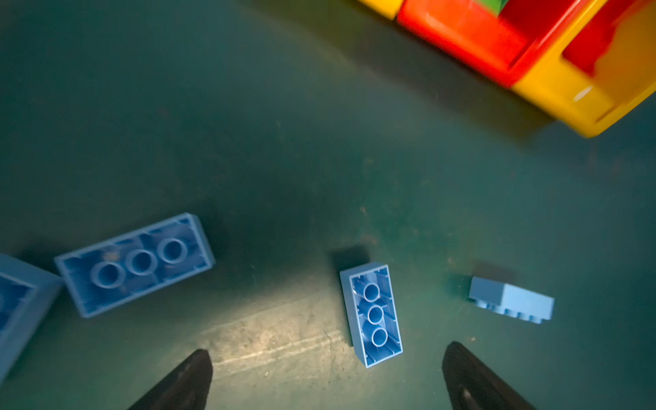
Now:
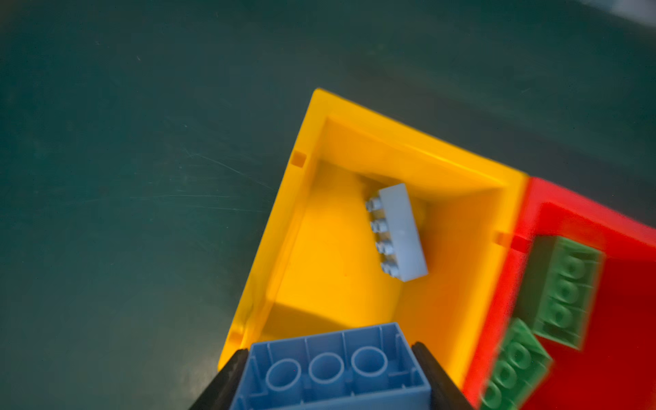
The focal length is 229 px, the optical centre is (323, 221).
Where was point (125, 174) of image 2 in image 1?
out of view
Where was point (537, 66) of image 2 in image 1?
out of view
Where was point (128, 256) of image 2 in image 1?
out of view
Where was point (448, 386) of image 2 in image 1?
on the gripper
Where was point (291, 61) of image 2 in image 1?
out of view
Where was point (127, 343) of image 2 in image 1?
out of view
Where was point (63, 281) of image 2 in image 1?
out of view
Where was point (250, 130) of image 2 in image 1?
out of view
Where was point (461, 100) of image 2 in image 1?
out of view
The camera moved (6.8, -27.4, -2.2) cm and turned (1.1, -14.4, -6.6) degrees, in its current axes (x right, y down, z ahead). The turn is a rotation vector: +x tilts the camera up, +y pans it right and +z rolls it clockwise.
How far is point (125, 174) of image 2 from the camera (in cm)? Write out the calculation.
In image 1: out of view, so can't triangulate
Estimated depth ≈ 18.9 cm
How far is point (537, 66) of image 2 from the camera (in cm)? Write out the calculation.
In image 1: out of view, so can't triangulate
Estimated depth ≈ 20.7 cm
